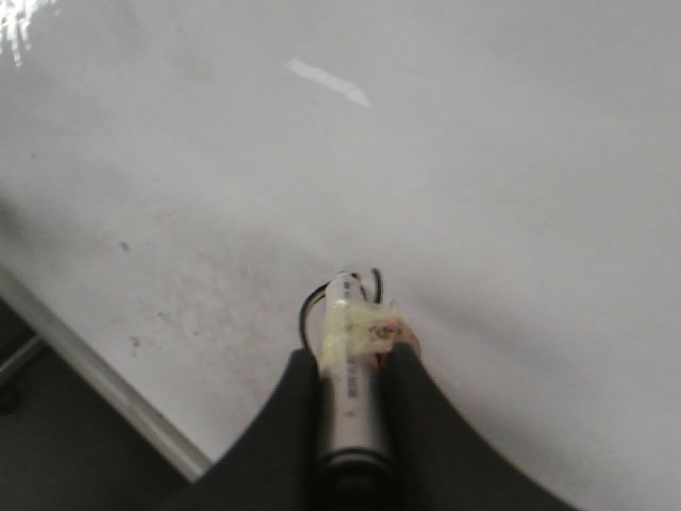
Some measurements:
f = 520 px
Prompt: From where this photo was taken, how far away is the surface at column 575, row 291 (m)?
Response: 0.182 m

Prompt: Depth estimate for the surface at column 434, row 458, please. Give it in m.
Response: 0.071 m

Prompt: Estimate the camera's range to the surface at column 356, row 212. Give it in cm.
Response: 21.8 cm

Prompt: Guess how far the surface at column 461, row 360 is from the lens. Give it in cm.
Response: 20.8 cm

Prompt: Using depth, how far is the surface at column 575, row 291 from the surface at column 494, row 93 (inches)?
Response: 2.9 in

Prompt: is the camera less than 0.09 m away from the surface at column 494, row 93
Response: nope

